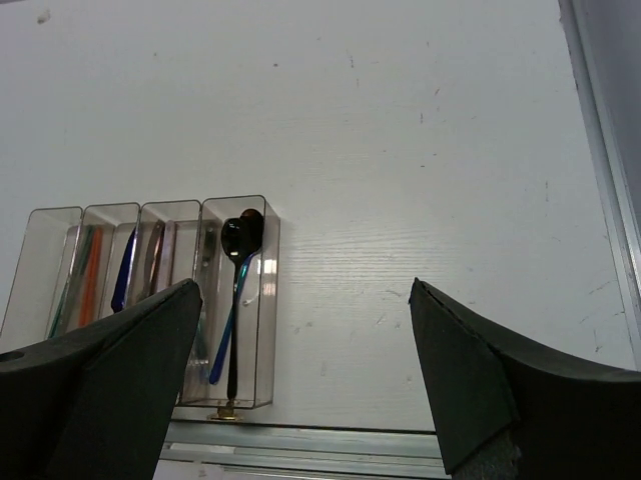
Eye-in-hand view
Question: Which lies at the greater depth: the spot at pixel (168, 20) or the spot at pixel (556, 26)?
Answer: the spot at pixel (168, 20)

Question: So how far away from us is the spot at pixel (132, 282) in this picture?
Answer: about 49.2 cm

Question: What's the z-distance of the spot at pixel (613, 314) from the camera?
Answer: about 39.4 cm

